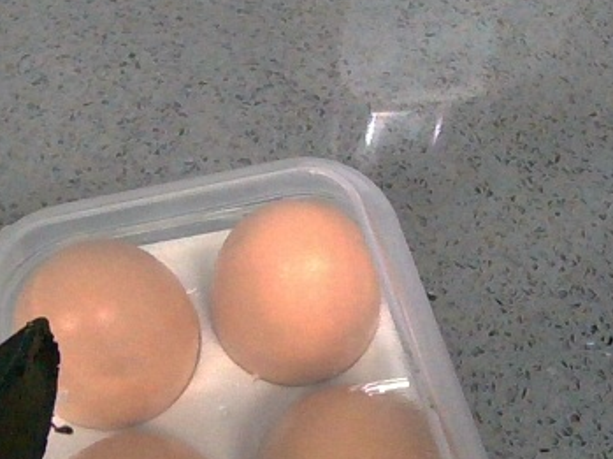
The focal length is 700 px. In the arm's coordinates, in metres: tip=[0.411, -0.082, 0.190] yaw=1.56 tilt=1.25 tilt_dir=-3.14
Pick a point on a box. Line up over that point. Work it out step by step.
Box: pixel (174, 192)
Spot straight below the gripper: (326, 453)
Error right in the picture: about -0.032 m
Error up in the picture: about 0.052 m
Picture right, in the arm's axes = (cos(yaw), sin(yaw)) = (cos(1.56), sin(1.56)) = (0.011, 1.000)
Picture up, in the arm's axes = (-sin(yaw), cos(yaw)) = (-1.000, 0.011)
Move = error right * picture right + error up * picture up = -0.032 * (0.011, 1.000) + 0.052 * (-1.000, 0.011) = (-0.052, -0.031) m
Target = tip + move = (0.411, -0.082) + (-0.052, -0.031) = (0.359, -0.113) m
Distance to move = sqrt((-0.052)^2 + (-0.031)^2) = 0.061 m
Lined up already (within 0.02 m)? 0.061 >= 0.02, so no
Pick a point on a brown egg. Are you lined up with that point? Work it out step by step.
Brown egg: pixel (295, 289)
Spot straight below the gripper: (326, 453)
Error right in the picture: about -0.005 m
Error up in the picture: about 0.034 m
Picture right, in the arm's axes = (cos(yaw), sin(yaw)) = (cos(1.56), sin(1.56)) = (0.011, 1.000)
Picture up, in the arm's axes = (-sin(yaw), cos(yaw)) = (-1.000, 0.011)
Move = error right * picture right + error up * picture up = -0.005 * (0.011, 1.000) + 0.034 * (-1.000, 0.011) = (-0.034, -0.005) m
Target = tip + move = (0.411, -0.082) + (-0.034, -0.005) = (0.377, -0.087) m
Distance to move = sqrt((-0.034)^2 + (-0.005)^2) = 0.034 m
Lined up (within 0.02 m)? 0.034 >= 0.02, so no
